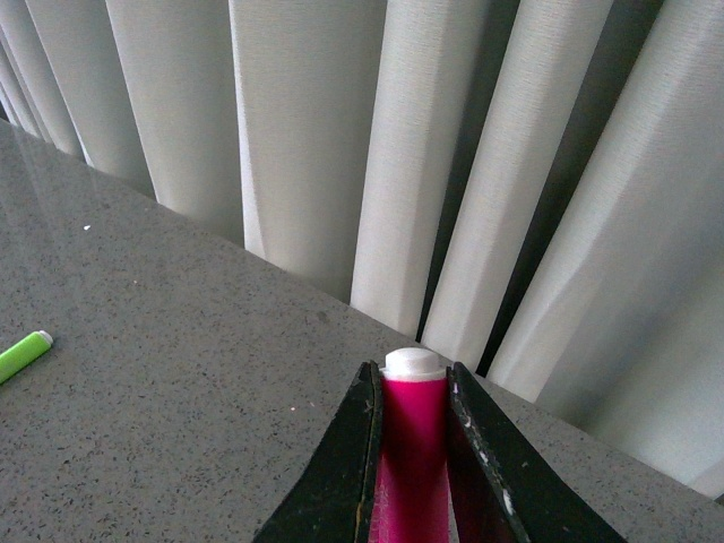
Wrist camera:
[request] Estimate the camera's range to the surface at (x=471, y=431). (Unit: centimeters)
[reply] Roughly 7.5 cm.
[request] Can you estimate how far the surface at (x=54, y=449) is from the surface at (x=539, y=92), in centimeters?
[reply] Looks like 33.7 cm.
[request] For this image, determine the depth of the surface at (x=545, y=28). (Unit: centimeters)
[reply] Roughly 19.4 cm from the viewpoint.
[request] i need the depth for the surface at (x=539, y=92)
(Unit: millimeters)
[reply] About 211 mm.
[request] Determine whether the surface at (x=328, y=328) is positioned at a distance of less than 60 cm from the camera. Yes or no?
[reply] yes
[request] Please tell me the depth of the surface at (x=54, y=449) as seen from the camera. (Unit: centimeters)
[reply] Close to 27.1 cm.
